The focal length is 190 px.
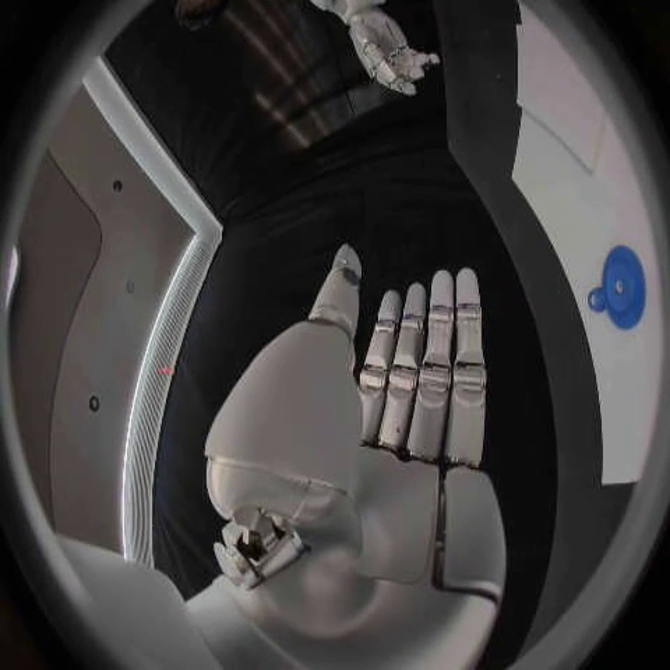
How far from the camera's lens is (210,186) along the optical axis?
1.235 metres

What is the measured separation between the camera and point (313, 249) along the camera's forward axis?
3.141 feet

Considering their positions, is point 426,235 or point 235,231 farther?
point 235,231

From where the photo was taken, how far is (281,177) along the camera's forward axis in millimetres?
1293

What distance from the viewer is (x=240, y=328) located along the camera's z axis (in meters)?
0.981

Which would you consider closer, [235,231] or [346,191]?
[346,191]

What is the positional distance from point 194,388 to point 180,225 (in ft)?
3.845

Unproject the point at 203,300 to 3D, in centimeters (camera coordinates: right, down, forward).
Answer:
(-109.0, -23.2, 131.0)

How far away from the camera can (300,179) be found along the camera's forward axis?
4.204ft

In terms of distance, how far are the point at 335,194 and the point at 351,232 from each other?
0.343 meters

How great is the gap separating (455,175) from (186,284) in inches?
79.88

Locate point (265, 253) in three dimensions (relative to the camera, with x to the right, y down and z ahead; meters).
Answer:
(-0.461, -0.426, 1.128)

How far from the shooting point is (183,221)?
124.9cm

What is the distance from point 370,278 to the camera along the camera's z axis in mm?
759

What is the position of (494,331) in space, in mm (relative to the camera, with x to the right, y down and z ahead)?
(459, -12, 450)

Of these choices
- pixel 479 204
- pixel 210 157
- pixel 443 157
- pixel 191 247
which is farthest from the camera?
pixel 191 247

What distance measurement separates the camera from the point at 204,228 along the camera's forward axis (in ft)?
4.589

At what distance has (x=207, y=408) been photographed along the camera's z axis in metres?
0.893

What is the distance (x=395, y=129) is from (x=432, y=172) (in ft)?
1.464

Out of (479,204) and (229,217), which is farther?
(229,217)

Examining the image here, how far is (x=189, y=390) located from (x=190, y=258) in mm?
928

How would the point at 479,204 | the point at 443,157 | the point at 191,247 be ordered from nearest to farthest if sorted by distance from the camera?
the point at 479,204
the point at 443,157
the point at 191,247

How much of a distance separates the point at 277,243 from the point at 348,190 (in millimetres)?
512
